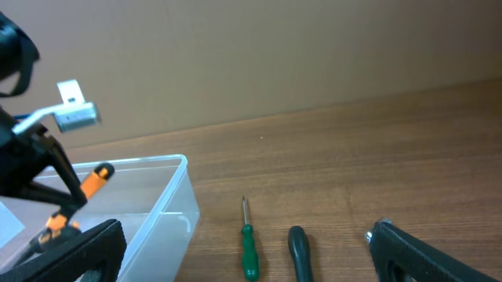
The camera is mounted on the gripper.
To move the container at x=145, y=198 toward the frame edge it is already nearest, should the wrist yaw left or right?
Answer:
right
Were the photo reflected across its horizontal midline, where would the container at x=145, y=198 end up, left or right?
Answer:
left
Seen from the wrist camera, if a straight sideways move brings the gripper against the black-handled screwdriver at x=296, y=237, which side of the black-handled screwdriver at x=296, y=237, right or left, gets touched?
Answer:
left
